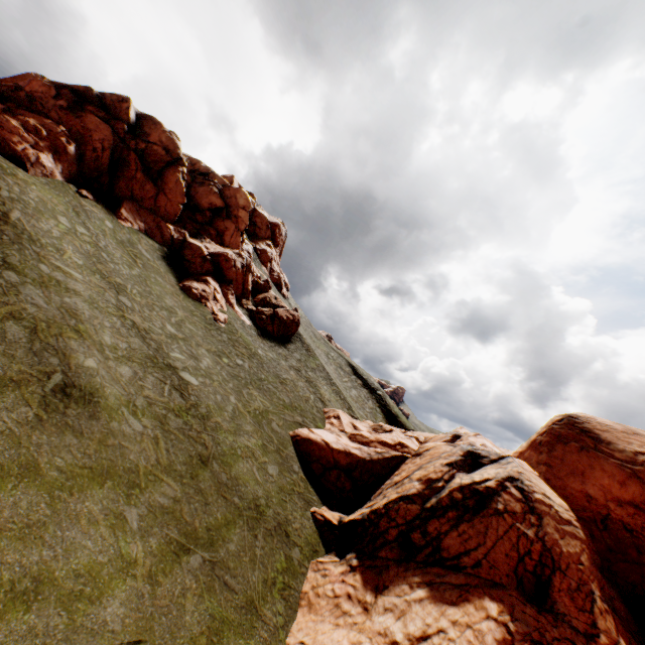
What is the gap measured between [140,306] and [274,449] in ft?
47.5

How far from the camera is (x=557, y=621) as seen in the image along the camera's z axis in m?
12.8

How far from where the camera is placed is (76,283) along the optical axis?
19.0 meters

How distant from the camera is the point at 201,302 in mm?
33906

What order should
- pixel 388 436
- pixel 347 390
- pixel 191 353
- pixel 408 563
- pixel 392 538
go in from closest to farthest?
pixel 408 563, pixel 392 538, pixel 191 353, pixel 388 436, pixel 347 390

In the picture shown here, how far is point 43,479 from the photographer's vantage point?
11086mm

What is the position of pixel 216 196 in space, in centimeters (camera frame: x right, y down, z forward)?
(-1586, -1886, 4809)

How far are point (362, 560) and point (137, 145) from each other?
41.6 meters

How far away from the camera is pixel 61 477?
11.7 metres

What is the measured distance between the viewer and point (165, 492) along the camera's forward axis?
15.2 m

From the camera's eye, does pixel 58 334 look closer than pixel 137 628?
No

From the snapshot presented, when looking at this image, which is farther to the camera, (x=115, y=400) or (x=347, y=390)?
(x=347, y=390)

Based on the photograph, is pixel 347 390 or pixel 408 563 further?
pixel 347 390

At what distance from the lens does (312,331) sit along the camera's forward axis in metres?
72.1

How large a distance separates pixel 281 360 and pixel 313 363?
22.7 feet

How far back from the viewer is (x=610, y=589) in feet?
47.8

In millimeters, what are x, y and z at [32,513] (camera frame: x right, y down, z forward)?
(-9160, 6038, 10195)

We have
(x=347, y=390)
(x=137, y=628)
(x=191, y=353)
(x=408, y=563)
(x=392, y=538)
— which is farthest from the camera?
(x=347, y=390)

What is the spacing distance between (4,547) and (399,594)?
15.6m

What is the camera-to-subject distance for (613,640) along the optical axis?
1227 cm

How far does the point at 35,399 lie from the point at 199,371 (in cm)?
1165

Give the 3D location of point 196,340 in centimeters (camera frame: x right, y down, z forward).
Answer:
(-1085, 151, 2766)

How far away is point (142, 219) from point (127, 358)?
2124 centimetres
